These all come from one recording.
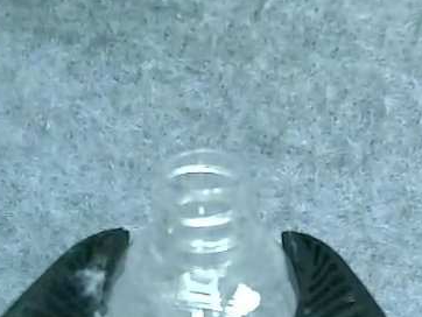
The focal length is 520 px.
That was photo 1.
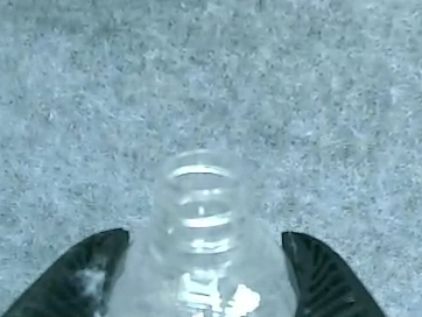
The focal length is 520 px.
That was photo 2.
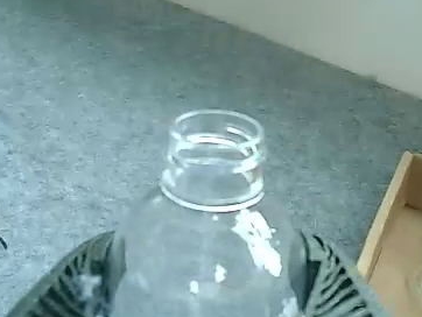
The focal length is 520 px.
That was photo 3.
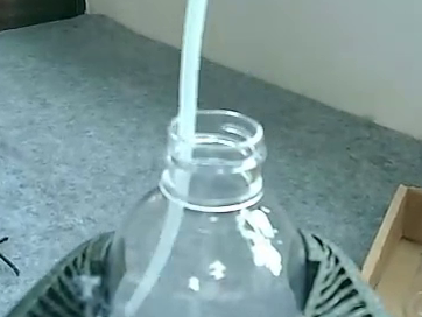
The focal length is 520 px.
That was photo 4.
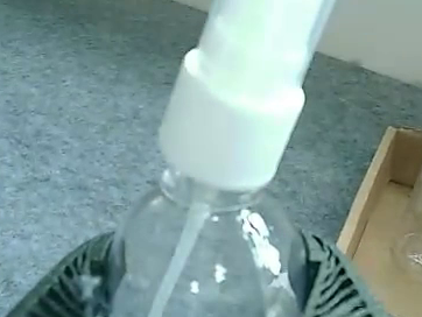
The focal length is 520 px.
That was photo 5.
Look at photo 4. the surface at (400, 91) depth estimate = 48.8 cm.
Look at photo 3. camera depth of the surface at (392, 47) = 47.1 cm.
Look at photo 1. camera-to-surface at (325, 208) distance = 20.9 cm.
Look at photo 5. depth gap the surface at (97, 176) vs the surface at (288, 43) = 26.1 cm.
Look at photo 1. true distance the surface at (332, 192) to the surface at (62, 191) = 10.5 cm.
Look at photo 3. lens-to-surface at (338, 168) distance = 37.9 cm.
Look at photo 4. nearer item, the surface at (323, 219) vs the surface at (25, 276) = The surface at (25, 276).
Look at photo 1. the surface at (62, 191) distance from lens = 20.5 cm.
